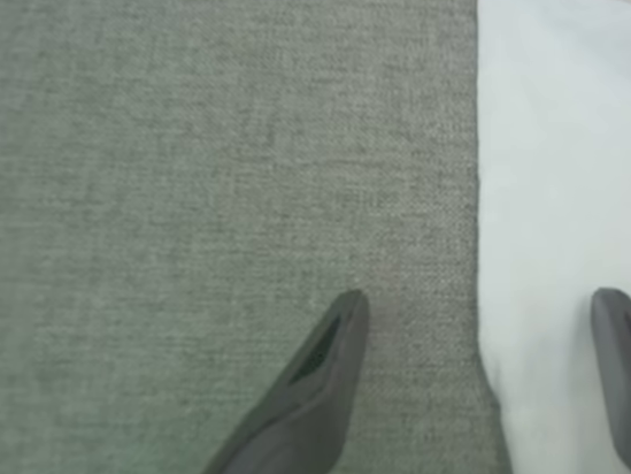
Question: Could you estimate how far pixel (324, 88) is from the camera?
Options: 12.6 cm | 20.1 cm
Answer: 12.6 cm

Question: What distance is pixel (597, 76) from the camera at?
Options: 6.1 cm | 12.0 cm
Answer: 12.0 cm

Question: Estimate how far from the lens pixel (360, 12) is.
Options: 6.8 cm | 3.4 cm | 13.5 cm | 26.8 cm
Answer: 13.5 cm

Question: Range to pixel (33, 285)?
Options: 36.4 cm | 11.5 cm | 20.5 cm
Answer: 11.5 cm

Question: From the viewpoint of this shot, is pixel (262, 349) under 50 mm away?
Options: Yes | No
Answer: No

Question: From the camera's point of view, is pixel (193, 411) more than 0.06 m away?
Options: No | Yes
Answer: Yes

